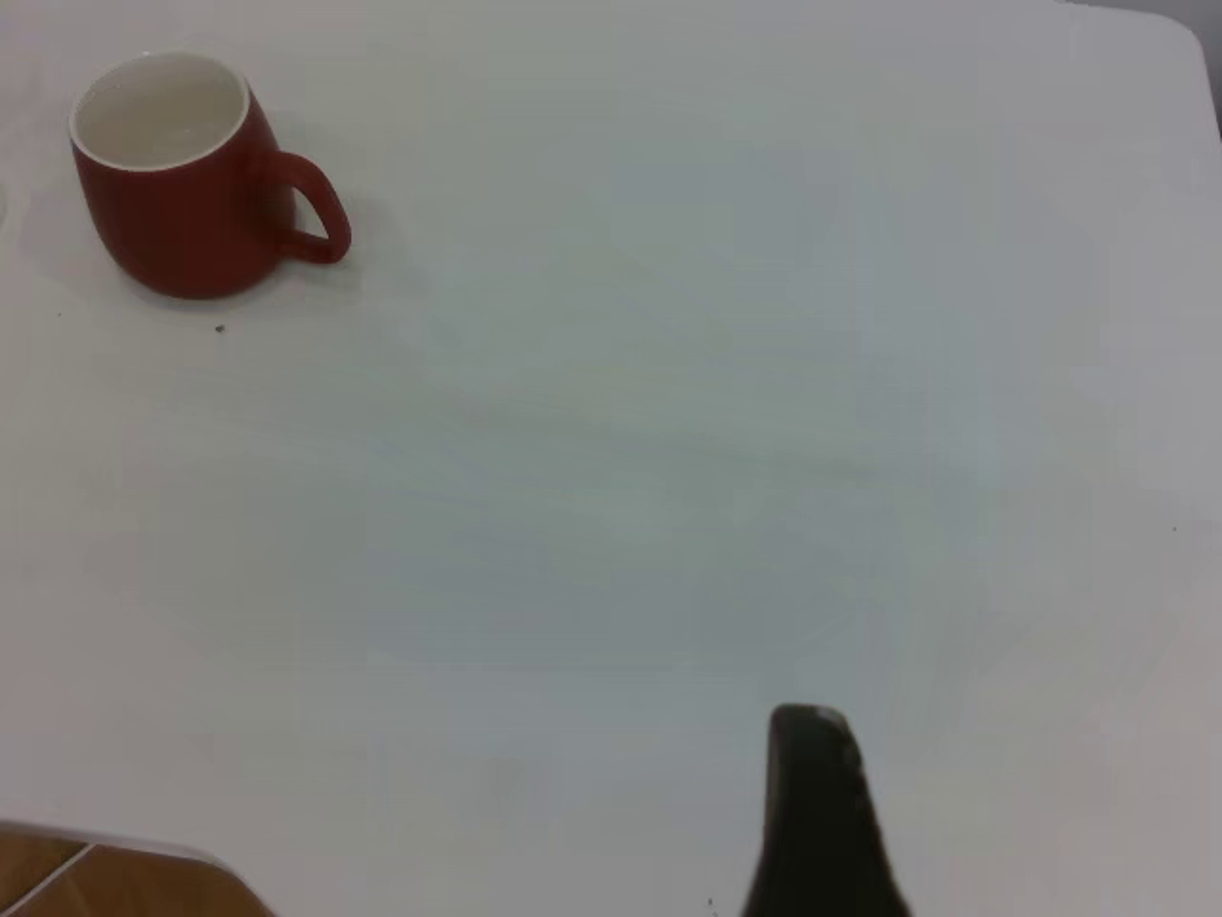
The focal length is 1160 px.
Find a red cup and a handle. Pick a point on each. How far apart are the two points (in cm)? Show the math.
Red cup: at (188, 182), depth ≈ 51.3 cm
Handle: at (277, 167), depth ≈ 53.8 cm
Difference across the image ≈ 3.5 cm
Depth difference = 53.8 − 51.3 = 2.5 cm
Distance = √(difference across the image² + depth difference²) = √(3.5² + 2.5²) = 4.3 cm
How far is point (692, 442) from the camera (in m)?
0.55
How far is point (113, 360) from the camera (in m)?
0.57
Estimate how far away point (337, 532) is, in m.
0.52
